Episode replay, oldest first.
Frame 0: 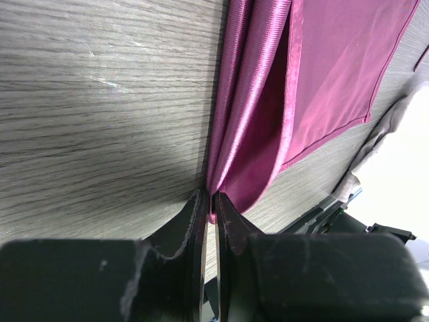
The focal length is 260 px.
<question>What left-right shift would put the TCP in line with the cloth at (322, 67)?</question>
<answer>76 mm right</answer>
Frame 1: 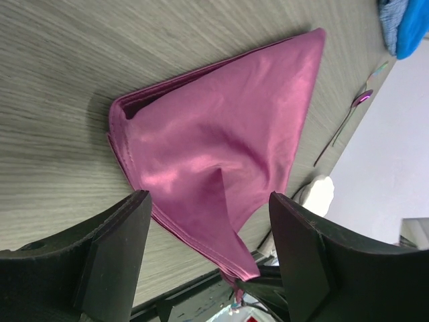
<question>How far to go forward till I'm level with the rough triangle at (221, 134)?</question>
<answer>Around 80 mm</answer>
